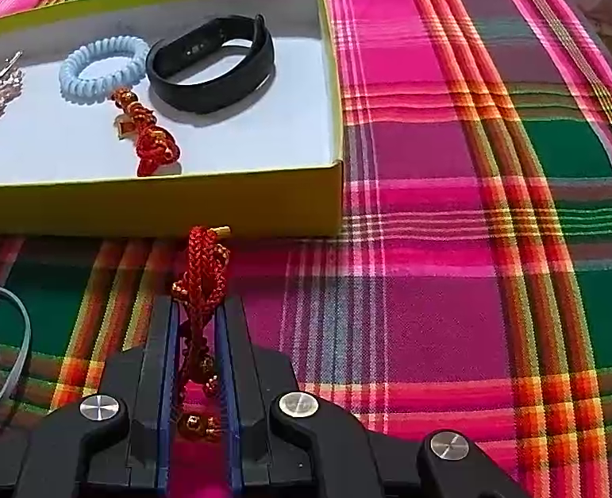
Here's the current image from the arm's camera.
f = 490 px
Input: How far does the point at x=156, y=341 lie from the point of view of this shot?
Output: ~9.6 cm
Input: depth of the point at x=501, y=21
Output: ~24.7 cm
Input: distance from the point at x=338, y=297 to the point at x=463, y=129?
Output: ~9.5 cm
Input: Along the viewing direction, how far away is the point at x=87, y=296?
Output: ~15.8 cm
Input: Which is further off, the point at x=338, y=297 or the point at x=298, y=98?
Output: the point at x=298, y=98
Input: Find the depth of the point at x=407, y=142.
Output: ~19.4 cm
